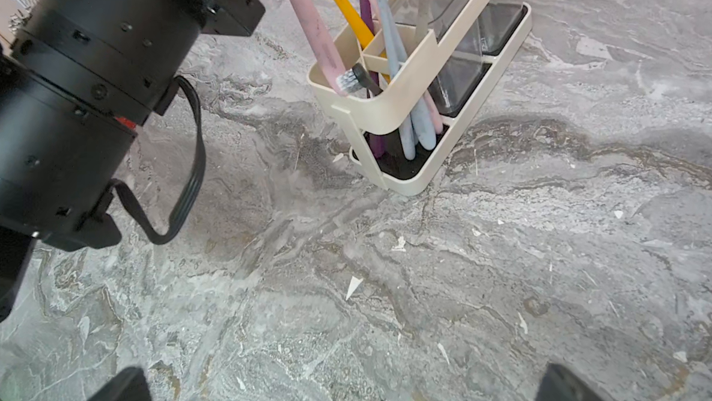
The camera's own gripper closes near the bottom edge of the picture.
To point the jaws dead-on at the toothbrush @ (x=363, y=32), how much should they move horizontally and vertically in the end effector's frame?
Right by 0.011m / up by 0.031m
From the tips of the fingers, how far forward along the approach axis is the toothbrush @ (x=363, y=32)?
Roughly 0.262m
